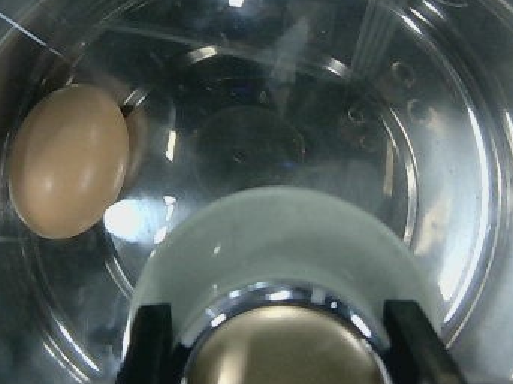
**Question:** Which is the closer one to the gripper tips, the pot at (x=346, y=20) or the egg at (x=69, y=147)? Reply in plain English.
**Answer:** That's the egg.

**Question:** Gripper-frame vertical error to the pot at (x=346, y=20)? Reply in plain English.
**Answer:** For the arm to point straight at the pot at (x=346, y=20), its up/down shift in the gripper's frame is 73 mm up.

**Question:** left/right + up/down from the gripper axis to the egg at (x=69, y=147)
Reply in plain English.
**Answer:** Move the gripper 68 mm to the left and 28 mm up.

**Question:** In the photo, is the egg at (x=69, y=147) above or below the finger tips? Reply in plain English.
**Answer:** In the photo, the egg at (x=69, y=147) is above the finger tips.

